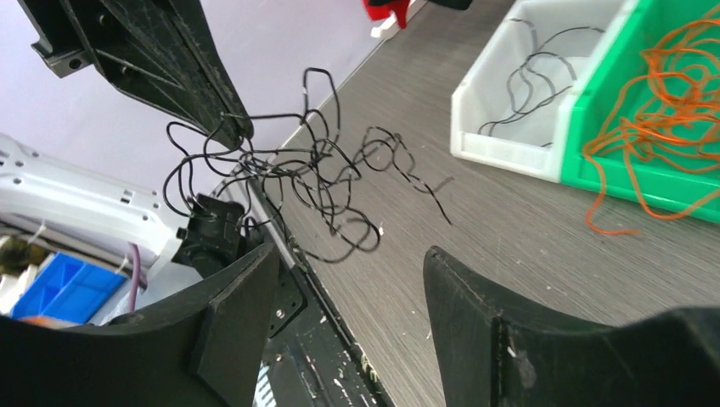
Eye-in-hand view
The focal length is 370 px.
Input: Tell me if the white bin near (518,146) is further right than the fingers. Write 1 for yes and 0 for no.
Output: 1
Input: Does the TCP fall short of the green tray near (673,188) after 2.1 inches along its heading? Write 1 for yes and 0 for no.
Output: 1
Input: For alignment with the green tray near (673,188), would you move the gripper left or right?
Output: right
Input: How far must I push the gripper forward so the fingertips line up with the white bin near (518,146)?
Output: 18 centimetres
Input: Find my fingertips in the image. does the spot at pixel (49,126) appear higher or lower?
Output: higher
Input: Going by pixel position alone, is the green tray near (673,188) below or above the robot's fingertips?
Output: above
